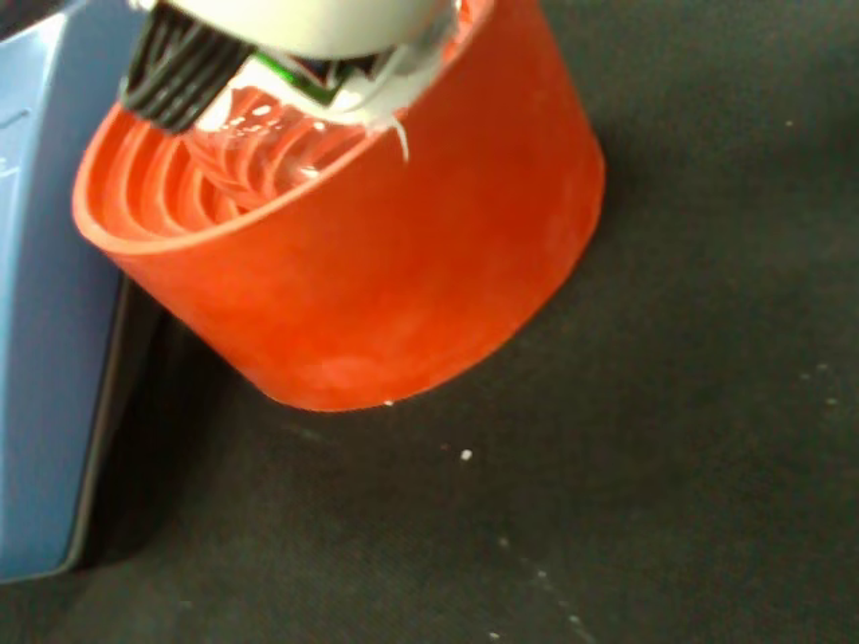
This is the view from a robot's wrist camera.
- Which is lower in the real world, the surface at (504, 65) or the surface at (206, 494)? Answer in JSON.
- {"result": "surface at (206, 494)"}
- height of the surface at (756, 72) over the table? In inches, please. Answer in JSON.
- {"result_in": 0.0}
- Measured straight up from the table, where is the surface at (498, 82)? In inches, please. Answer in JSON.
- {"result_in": 1.5}
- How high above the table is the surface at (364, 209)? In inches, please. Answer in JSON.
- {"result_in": 1.6}
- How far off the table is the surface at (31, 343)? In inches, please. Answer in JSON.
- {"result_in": 1.4}
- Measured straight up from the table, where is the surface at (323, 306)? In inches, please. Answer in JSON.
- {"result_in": 1.1}
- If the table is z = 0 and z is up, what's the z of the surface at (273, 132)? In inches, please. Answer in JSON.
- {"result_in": 1.6}
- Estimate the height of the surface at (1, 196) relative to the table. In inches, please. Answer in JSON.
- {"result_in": 2.0}
